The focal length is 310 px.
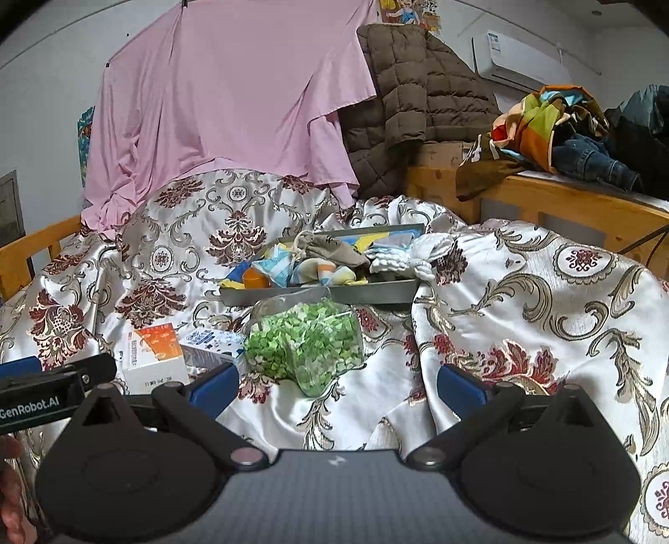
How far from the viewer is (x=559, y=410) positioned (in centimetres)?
6.5

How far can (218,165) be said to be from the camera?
0.891m

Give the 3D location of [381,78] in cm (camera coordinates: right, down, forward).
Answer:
(12.9, -63.6, 76.4)

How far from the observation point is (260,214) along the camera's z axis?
76.4 cm

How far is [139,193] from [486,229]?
3.742 ft

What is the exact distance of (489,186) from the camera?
541mm

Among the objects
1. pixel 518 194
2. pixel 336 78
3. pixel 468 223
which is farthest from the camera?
pixel 336 78

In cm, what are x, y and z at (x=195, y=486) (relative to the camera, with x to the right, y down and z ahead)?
(-2.5, 3.4, 4.2)

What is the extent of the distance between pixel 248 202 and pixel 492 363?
27.77 inches

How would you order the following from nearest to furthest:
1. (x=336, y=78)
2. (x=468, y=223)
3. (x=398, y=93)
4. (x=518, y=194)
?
(x=518, y=194)
(x=468, y=223)
(x=398, y=93)
(x=336, y=78)

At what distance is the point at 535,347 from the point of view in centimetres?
28.4

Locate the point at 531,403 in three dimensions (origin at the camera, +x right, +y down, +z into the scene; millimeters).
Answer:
(59, 35, 78)

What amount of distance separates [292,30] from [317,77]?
1.289ft

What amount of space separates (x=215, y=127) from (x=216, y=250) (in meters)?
0.622

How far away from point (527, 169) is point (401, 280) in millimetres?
342

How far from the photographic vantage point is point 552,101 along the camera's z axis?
15.53 inches

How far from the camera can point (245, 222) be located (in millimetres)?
753

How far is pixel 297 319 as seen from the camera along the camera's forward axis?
1.209 ft

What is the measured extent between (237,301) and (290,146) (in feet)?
2.697

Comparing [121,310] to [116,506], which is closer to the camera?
[116,506]

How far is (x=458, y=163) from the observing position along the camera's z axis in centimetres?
67.6

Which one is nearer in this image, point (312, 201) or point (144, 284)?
point (144, 284)

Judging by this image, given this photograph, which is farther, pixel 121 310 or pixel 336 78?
pixel 336 78
